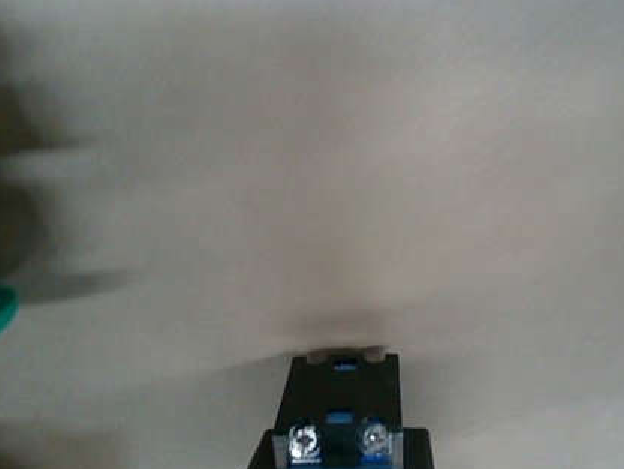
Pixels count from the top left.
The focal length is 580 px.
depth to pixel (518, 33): 12.7 cm
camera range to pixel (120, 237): 14.8 cm
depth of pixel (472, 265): 15.2 cm
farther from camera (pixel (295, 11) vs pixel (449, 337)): pixel (449, 337)
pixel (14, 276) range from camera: 15.3 cm
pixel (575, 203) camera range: 14.4 cm
